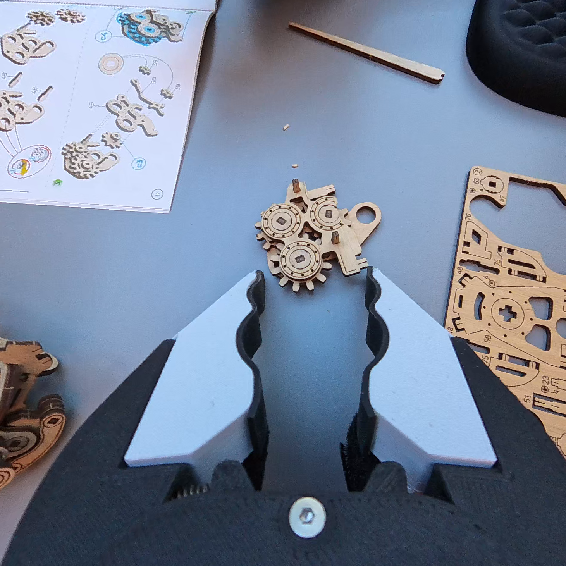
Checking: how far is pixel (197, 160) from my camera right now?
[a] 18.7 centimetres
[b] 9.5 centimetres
a
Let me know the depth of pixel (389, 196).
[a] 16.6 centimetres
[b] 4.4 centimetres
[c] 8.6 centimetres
a
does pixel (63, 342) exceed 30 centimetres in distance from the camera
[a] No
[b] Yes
a
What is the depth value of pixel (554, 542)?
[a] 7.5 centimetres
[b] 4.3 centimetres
b
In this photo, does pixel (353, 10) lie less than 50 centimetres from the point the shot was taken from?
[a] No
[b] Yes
b
